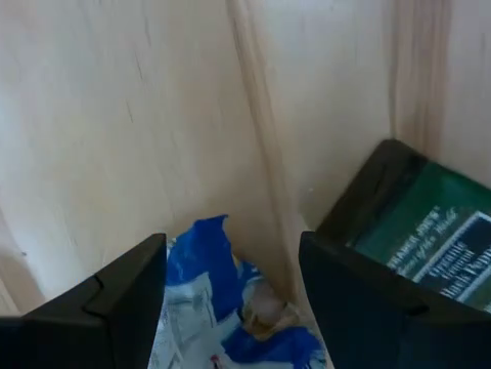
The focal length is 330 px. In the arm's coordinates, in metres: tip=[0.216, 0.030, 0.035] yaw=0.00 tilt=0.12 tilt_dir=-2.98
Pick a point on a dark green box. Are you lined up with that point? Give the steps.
Dark green box: pixel (446, 251)
Going straight down, the gripper lands at: (237, 188)
Gap right in the image ≈ 0.080 m
Gap up in the image ≈ -0.012 m
Image right, in the arm's axes = (cos(yaw), sin(yaw)) = (cos(0.00), sin(0.00)) = (1.000, 0.000)
Image up, in the arm's axes = (-sin(yaw), cos(yaw)) = (0.000, 1.000)
Move = gap right × image right + gap up × image up = 0.080 × (1.000, 0.000) + (-0.012) × (0.000, 1.000) = (0.080, -0.012) m
New position = tip + move = (0.216, 0.030) + (0.080, -0.012) = (0.296, 0.018) m
Distance to move = √(0.080² + (-0.012)²) = 0.081 m
Lined up (within 0.02 m)? 0.081 ≥ 0.02, so no
